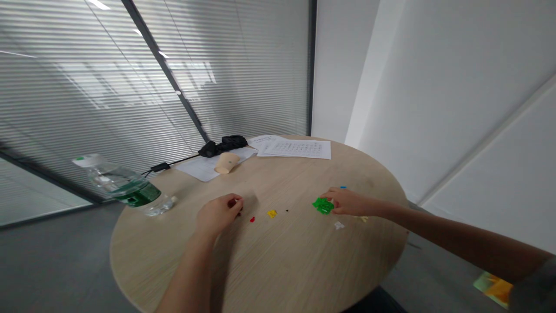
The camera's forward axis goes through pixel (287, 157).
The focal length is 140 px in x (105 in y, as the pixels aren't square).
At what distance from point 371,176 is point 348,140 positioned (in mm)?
812

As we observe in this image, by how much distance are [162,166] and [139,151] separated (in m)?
0.994

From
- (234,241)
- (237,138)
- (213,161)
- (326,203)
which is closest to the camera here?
(234,241)

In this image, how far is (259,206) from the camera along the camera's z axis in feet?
1.220

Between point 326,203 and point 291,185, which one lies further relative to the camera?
point 291,185

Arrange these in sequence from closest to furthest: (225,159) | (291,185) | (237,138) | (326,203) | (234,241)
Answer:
(234,241)
(326,203)
(291,185)
(225,159)
(237,138)

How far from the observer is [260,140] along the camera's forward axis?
80.0 cm

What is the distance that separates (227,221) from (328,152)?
0.500 m

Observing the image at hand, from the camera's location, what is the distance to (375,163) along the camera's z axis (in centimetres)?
53.4

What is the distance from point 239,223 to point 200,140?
1.278 m

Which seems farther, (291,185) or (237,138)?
(237,138)

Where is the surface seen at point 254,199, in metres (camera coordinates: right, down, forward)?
(-0.096, 0.160, 0.398)

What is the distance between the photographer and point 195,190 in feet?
1.436

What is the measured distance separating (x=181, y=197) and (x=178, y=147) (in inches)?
43.34

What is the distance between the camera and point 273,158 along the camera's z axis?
0.602m

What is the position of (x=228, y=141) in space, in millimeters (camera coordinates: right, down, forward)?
(-283, -97, 665)

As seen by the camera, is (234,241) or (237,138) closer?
(234,241)

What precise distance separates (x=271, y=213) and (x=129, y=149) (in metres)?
1.545

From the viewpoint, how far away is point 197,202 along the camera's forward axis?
38.9 cm

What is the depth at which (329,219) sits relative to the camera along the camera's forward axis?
327 millimetres

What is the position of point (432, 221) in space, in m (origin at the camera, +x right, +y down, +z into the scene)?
(0.222, 0.132, 0.213)

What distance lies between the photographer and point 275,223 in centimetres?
32.4

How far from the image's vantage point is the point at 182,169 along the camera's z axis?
0.548 m
